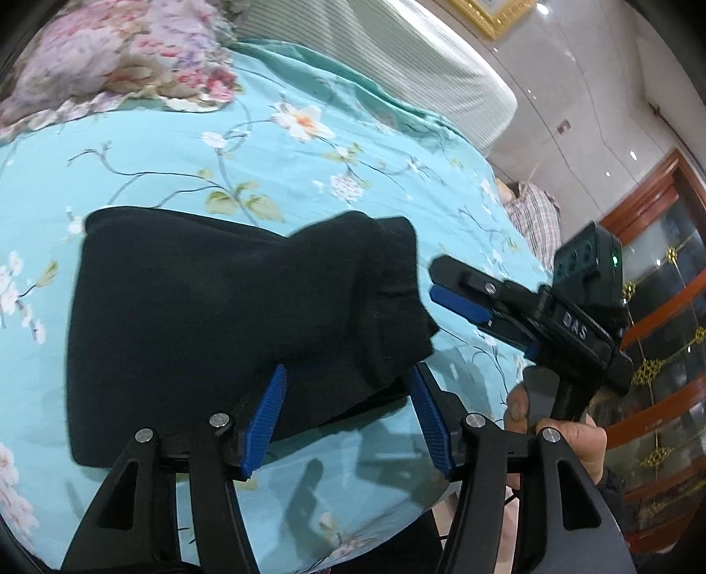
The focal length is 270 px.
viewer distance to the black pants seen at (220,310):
122mm.
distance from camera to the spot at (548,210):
1217mm.
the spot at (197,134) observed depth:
248mm.
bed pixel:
(308,176)
